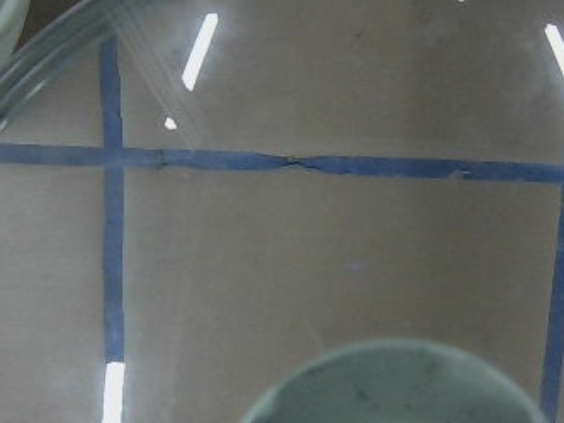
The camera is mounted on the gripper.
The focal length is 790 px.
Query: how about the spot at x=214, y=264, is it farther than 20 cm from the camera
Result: Yes
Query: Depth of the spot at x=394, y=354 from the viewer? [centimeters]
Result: 15.2 cm from the camera.
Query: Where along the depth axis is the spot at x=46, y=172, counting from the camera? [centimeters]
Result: The camera is 40.2 cm from the spot at x=46, y=172.
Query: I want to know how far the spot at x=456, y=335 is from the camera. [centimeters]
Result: Its depth is about 41.2 cm.
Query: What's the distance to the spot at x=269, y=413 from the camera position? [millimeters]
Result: About 153 mm from the camera.
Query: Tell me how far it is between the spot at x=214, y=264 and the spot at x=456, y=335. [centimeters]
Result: About 13.1 cm.
